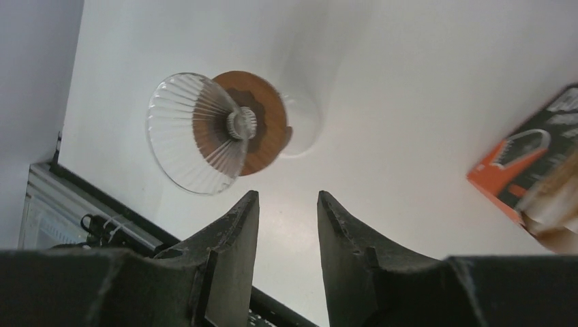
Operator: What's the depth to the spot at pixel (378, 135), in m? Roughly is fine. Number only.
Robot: 0.37
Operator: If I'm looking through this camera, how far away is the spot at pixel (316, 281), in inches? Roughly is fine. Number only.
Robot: 17
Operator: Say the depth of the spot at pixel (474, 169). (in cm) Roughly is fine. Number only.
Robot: 33
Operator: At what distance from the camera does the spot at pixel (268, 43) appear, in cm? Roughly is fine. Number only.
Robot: 41
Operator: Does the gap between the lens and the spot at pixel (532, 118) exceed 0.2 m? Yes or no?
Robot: yes
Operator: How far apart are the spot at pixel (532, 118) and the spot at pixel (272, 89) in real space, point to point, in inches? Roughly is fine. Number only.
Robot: 11
